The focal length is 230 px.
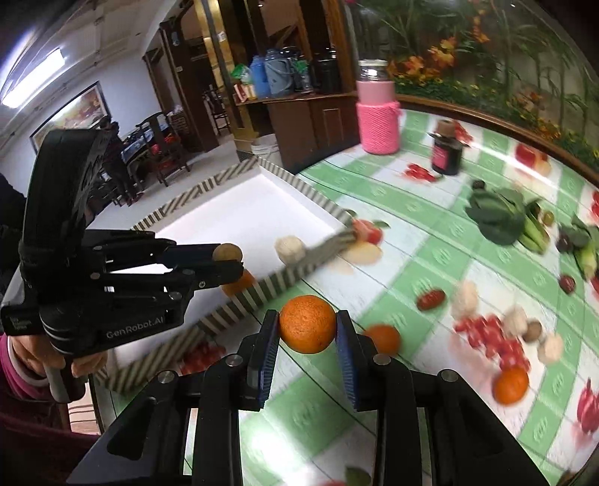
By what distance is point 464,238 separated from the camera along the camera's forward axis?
228mm

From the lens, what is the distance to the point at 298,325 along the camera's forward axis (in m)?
0.11

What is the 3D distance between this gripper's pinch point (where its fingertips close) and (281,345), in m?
0.07

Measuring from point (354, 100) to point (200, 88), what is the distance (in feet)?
9.89

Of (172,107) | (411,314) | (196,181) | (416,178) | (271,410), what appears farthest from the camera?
(172,107)

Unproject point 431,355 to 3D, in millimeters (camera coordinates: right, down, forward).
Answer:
(103, 81, 156)

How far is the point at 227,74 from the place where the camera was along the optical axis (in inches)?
58.34

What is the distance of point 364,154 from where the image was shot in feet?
1.34

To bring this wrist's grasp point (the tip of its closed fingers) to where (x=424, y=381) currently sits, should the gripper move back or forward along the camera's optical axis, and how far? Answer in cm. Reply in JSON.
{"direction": "back", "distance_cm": 6.1}

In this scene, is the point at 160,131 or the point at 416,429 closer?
the point at 416,429

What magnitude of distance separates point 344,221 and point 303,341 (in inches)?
6.38

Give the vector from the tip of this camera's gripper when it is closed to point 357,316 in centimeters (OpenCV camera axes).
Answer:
(4.5, 1.6, 6.7)

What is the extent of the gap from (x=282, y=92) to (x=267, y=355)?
64.13 inches

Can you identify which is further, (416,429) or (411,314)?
(411,314)

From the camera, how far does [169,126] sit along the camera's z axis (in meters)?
2.51

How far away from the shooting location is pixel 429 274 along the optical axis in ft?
0.68

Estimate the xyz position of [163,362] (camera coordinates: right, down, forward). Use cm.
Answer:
(-13.6, 10.0, 17.4)

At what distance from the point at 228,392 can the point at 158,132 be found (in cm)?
317.6

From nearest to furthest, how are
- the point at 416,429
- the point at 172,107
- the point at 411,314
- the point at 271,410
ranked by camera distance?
the point at 416,429, the point at 271,410, the point at 411,314, the point at 172,107

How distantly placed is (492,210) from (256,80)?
175.4 centimetres

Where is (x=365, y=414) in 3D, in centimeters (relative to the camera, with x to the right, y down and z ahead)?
(4.5, 11.6, 13.8)

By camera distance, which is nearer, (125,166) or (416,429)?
(416,429)

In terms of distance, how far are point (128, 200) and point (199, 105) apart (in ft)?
6.04

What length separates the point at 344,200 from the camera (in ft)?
1.02

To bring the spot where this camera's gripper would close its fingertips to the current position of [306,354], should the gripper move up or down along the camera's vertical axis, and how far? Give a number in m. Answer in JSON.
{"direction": "down", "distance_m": 0.045}

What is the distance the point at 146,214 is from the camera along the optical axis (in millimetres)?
2165

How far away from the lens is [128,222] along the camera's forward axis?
7.158ft
